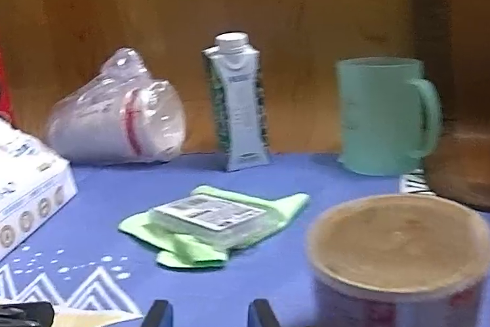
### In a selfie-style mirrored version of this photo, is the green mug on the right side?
No

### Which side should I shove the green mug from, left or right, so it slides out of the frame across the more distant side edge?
Right

